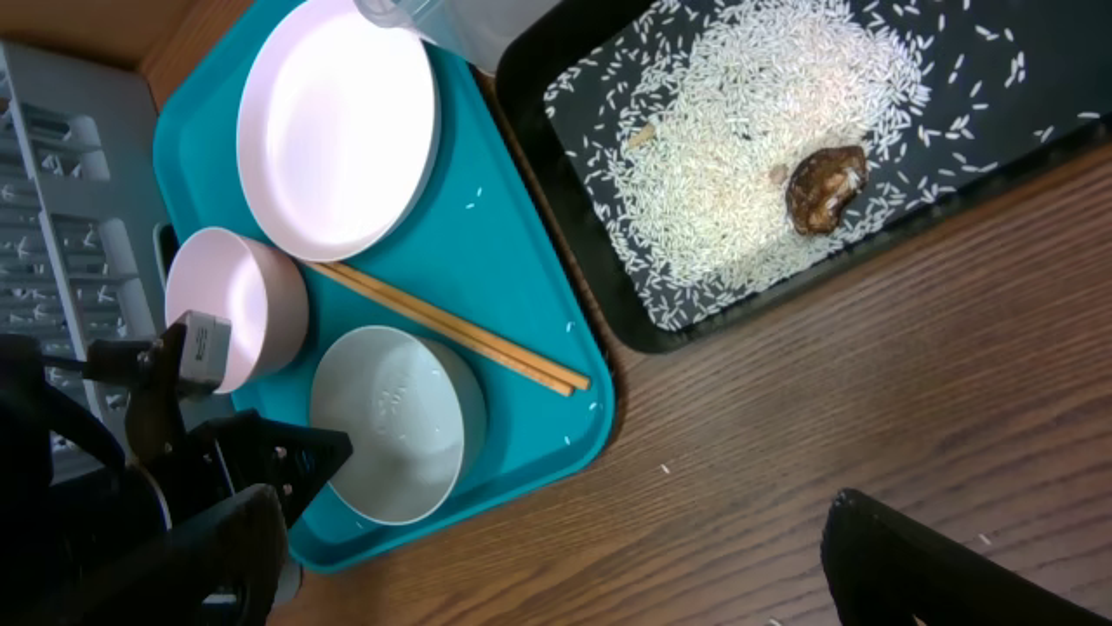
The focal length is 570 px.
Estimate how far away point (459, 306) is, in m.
0.369
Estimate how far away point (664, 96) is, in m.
0.307
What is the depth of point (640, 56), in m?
0.313
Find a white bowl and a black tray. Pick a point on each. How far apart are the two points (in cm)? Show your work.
White bowl: at (395, 385), depth ≈ 38.7 cm
Black tray: at (1067, 87), depth ≈ 23.4 cm
Difference in the image plane ≈ 35.3 cm
Depth difference = 38.7 - 23.4 = 15.3 cm
Straight-line distance = sqrt(difference in the image plane^2 + depth difference^2) = sqrt(35.3^2 + 15.3^2) = 38.5 cm
